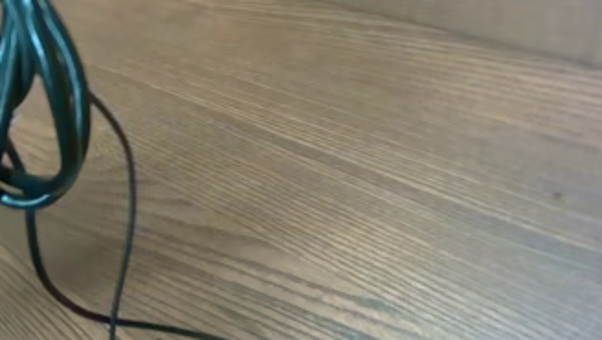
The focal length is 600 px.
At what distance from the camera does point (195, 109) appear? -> I'd estimate 56.3 centimetres.
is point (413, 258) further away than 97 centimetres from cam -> No.
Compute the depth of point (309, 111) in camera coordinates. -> Depth: 53.6 centimetres.
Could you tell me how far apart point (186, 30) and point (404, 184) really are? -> Close to 30.6 centimetres.
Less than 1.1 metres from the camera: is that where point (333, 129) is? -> Yes.
